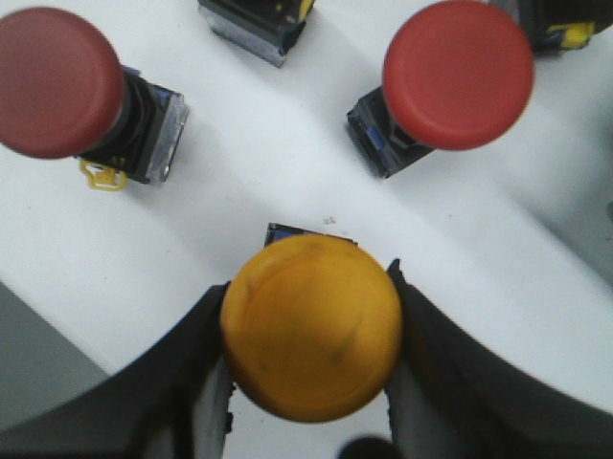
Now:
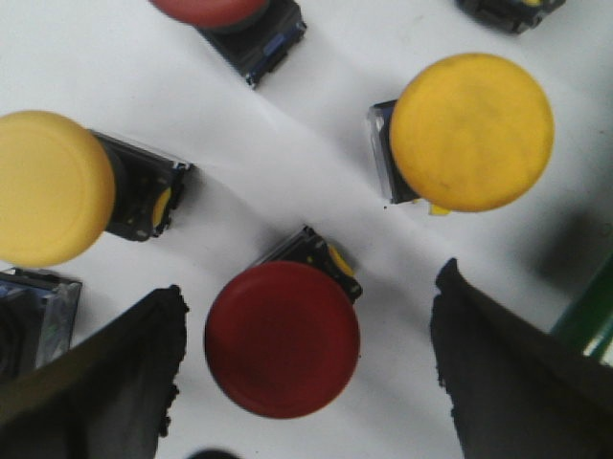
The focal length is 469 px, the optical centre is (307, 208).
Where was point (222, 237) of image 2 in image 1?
[332, 83]
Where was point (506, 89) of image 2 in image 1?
out of view
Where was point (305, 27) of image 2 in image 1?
out of view
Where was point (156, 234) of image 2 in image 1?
[290, 43]
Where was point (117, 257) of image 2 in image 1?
[228, 89]
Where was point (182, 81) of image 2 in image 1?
out of view
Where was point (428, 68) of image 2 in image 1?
out of view
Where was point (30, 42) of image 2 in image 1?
out of view
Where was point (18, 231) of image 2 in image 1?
out of view
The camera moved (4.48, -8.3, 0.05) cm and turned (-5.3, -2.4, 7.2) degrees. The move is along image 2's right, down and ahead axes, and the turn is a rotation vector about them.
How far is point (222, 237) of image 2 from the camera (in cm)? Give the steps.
Match in image 1: (332, 83)
Lens distortion: small
Corrected for the turn = (332, 83) rotated by (5.3, 2.4, -7.2) degrees = (334, 31)
Disparity in y = 31 - 237 = -206 px
Pixels from centre = 31 - 208 = -177 px
Depth = (focal length * move down - pixels from centre * move ahead) / disparity = (469 * (-8.3) - (-177) * 0.05) / (-206) = (-3892.7 - (-8.85)) / (-206) = -3883.85 / (-206) = 18.9 cm
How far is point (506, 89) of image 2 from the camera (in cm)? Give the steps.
Match in image 1: out of view, so can't triangulate
Depth ~ 11.0 cm
